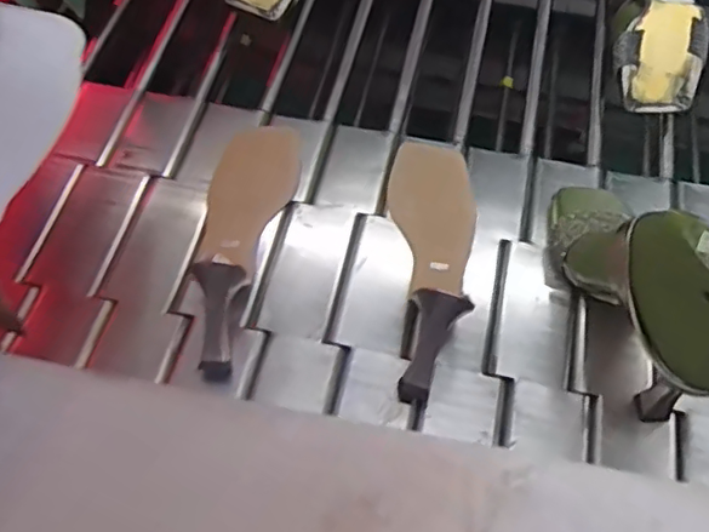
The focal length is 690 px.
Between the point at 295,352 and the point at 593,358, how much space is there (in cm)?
23.6

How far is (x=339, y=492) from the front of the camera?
0.438 metres

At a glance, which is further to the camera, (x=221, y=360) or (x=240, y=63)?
(x=240, y=63)

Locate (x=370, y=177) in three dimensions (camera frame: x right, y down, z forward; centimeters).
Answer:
(1.5, -8.1, 62.9)

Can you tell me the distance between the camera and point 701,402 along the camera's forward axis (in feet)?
1.712

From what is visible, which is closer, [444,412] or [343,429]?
[343,429]

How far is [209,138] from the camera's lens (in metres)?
0.662

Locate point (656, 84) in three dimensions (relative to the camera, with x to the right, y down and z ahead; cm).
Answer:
(28.5, -17.1, 64.1)

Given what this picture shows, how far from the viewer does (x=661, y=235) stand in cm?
44.9

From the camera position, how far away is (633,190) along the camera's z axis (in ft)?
2.051

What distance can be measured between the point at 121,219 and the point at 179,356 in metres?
0.145

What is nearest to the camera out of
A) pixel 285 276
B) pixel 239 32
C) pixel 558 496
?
pixel 558 496

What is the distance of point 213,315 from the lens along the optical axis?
1.702 feet

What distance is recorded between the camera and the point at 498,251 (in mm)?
593

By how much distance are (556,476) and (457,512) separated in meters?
0.070

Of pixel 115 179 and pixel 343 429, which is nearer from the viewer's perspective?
pixel 343 429

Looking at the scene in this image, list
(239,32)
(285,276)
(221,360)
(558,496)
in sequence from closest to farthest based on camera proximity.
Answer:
1. (558,496)
2. (221,360)
3. (285,276)
4. (239,32)

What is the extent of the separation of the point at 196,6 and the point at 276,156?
396 millimetres

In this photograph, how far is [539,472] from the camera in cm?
44.6

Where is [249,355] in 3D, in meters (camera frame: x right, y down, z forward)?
(-0.083, 0.071, 0.549)

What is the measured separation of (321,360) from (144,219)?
21.2 centimetres

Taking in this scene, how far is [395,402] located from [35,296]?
0.311 m

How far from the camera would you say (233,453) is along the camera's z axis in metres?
0.458
